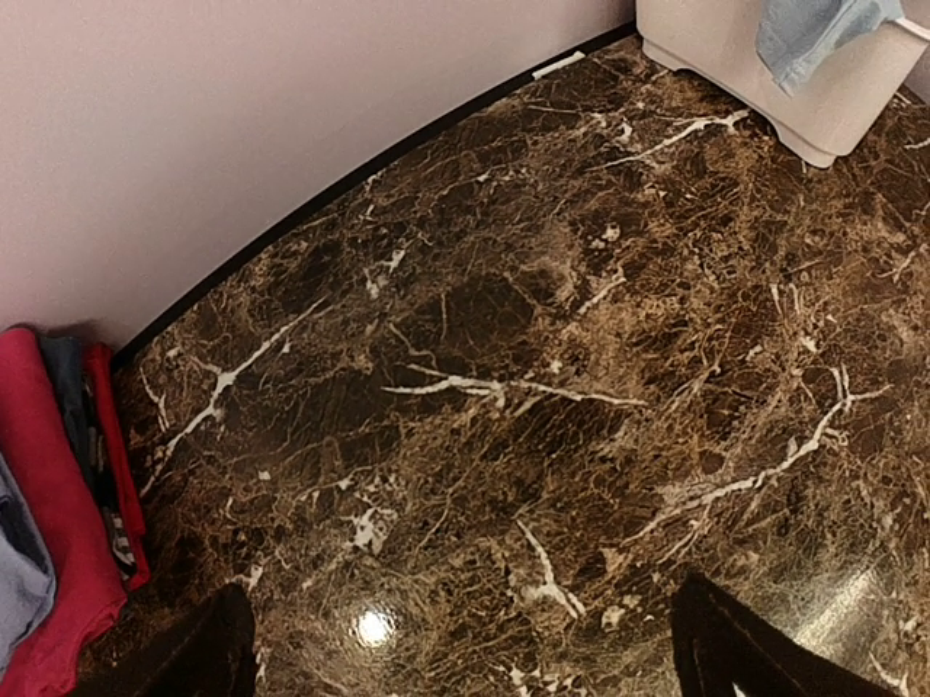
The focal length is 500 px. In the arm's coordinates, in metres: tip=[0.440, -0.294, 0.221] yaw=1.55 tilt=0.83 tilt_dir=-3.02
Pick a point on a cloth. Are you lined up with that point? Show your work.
Cloth: pixel (799, 32)
Going straight down, the gripper lands at: (516, 570)
Offset right in the picture ≈ 0.213 m
Offset up in the picture ≈ 0.278 m
Picture right, in the arm's axes = (cos(yaw), sin(yaw)) = (cos(1.55), sin(1.55)) = (0.021, 1.000)
Picture up, in the arm's axes = (-sin(yaw), cos(yaw)) = (-1.000, 0.021)
Move = offset right × picture right + offset up × picture up = 0.213 × (0.021, 1.000) + 0.278 × (-1.000, 0.021) = (-0.274, 0.219) m
Target = tip + move = (0.440, -0.294) + (-0.274, 0.219) = (0.166, -0.075) m
Distance to move = √((-0.274)² + 0.219²) = 0.351 m
Lined up (within 0.02 m)? 0.351 ≥ 0.02, so no
